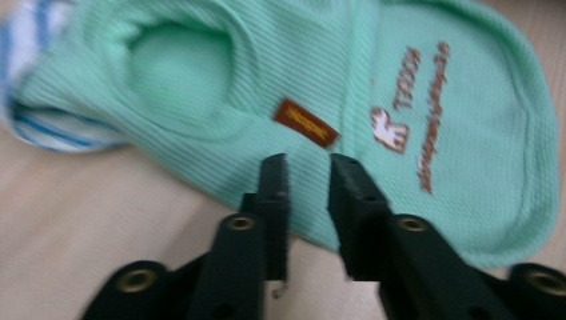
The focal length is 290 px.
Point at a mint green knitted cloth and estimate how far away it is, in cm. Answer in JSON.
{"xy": [415, 72], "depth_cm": 16.4}
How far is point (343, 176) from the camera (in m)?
0.085
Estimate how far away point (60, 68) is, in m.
0.101
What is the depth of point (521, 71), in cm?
17.3
